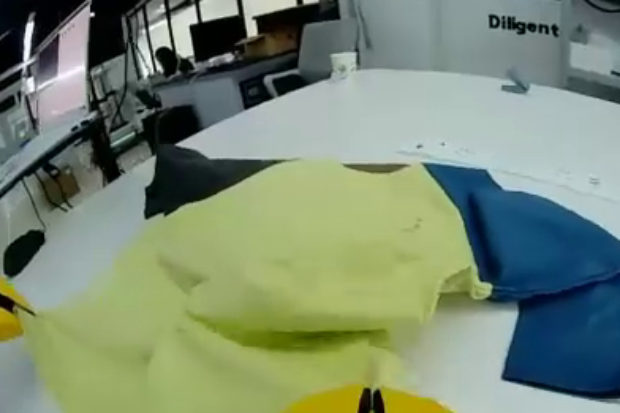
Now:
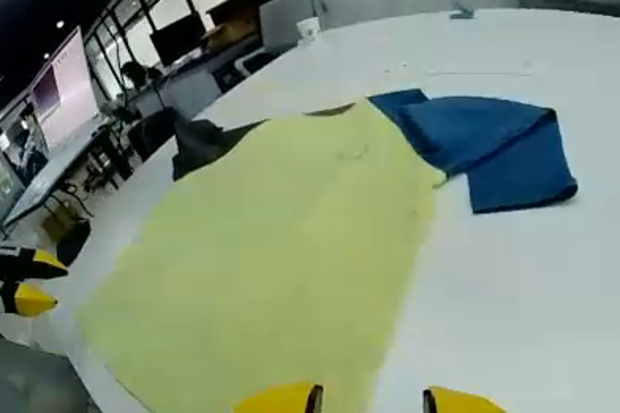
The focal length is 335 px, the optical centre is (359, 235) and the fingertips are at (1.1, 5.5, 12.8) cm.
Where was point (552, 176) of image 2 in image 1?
[618, 358]
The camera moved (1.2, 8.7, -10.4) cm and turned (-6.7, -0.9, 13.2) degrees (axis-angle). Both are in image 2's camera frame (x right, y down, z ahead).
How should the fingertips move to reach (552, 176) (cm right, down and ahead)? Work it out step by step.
Same point in image 1: (618, 358)
Lens distortion: too large to triangulate
Depth by eye: about 24.3 cm
Right of the camera: about 16.0 cm
Down from the camera: about -4.9 cm
From the fingertips = (right, down, depth) - fingertips = (16.0, -4.9, 24.3) - (1.1, 5.5, 12.8) = (14.9, -10.4, 11.5) cm
Between the fingers? no
